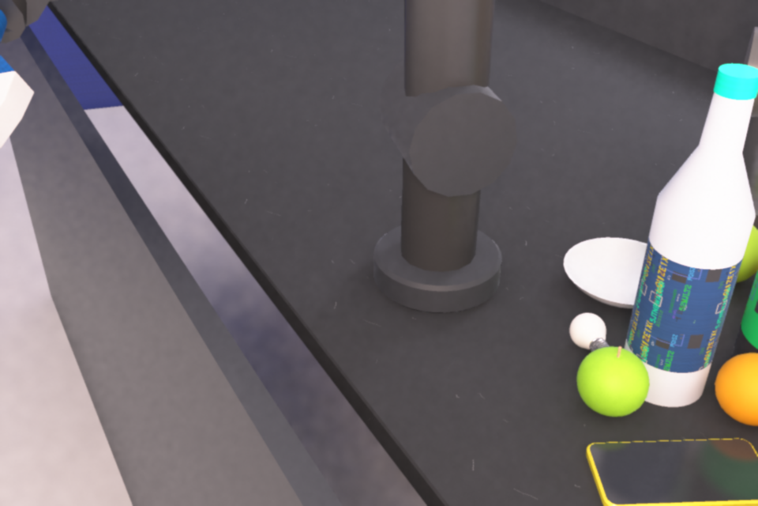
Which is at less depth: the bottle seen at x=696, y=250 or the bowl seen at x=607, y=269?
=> the bottle
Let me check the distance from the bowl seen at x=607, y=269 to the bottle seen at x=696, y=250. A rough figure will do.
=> 27 centimeters
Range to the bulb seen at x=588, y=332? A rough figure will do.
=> 78 centimeters
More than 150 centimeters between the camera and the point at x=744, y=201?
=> no
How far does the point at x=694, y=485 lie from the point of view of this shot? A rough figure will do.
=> 65 centimeters
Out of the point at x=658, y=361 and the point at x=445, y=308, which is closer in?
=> the point at x=658, y=361
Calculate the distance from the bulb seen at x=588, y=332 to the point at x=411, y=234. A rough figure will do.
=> 20 centimeters
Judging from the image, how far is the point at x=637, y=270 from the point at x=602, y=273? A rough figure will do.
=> 4 centimeters
